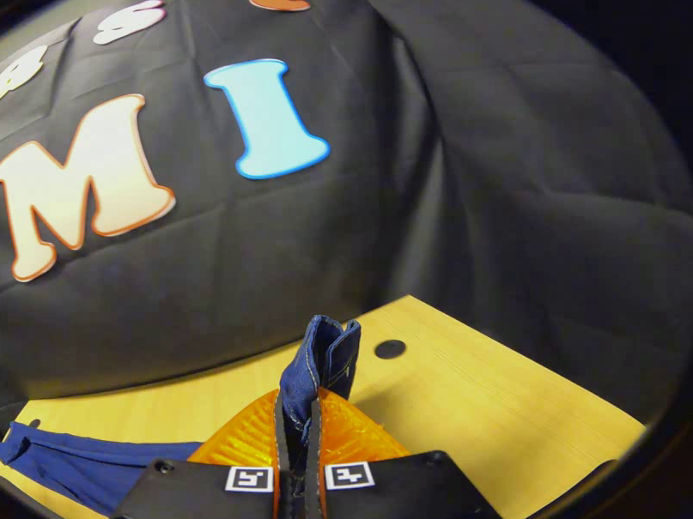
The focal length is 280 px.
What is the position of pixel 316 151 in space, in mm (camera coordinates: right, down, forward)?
(-47, -223, 462)

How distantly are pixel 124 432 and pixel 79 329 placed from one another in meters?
0.237

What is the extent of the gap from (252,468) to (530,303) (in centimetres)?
79.2

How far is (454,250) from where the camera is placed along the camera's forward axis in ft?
2.285

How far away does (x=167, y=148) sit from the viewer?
347mm

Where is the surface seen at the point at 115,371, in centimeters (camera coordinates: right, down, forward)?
(-45.7, 26.2, 36.2)

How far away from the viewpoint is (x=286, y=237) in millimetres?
464

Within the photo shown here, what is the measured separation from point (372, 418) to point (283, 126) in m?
0.538

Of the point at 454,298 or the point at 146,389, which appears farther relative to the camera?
the point at 454,298

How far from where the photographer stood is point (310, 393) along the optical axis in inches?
4.73

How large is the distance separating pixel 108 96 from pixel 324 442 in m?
0.626

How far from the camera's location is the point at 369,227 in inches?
21.73

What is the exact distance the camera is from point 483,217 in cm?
66.7

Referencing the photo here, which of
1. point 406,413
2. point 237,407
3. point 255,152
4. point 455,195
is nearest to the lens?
point 406,413

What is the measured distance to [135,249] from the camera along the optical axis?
1.128 ft

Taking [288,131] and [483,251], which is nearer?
[288,131]

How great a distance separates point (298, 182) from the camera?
1.493 ft

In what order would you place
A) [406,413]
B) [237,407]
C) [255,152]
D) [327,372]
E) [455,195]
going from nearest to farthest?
[327,372]
[406,413]
[237,407]
[255,152]
[455,195]

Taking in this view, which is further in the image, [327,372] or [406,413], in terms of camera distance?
[406,413]

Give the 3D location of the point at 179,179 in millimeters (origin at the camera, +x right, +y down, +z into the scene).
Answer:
(-260, -151, 365)

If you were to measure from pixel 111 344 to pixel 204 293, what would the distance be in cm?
23.2

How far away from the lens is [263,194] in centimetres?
43.2

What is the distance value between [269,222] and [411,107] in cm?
48.1
